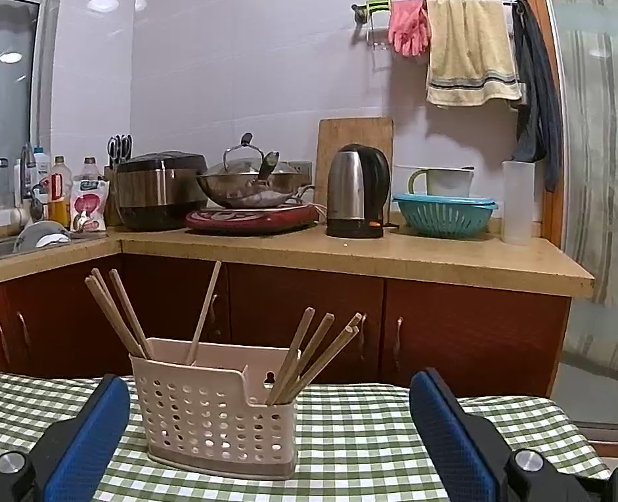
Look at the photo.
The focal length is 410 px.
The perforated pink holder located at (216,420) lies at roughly 39.8 centimeters from the camera.
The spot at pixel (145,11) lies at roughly 158.5 centimeters from the camera.
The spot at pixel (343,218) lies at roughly 100.6 centimeters from the camera.
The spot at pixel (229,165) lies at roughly 105.6 centimeters from the camera.
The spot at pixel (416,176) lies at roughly 108.2 centimeters from the camera.
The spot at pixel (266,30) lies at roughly 138.0 centimeters from the camera.
